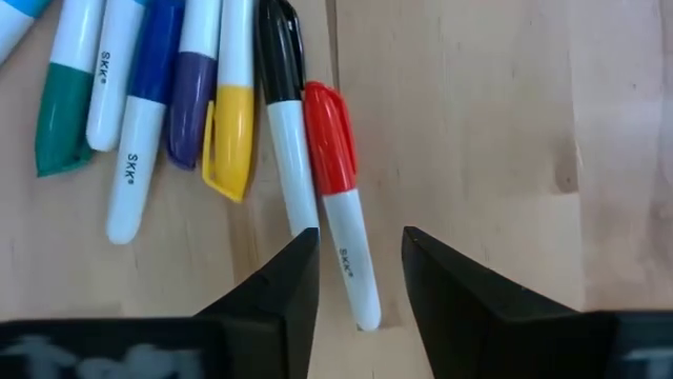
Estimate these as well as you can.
State the distance between the gripper fingertips and the blue-capped marker seen at x=148, y=98. [millimetres] 87 millimetres.
What side-to-side motion aligns the claw with the red-capped marker seen at x=326, y=112, in millimetres? Left by 13 millimetres.
How far in front of the tool tip does the red-capped marker seen at x=326, y=112 sit along the gripper's axis, ignoring sideways offset, in millimetres? 21 millimetres.
Where is the red-capped marker seen at x=326, y=112 vertically relative to where my hand is pointing, in the wrist camera image, in millimetres? Up by 39 millimetres.
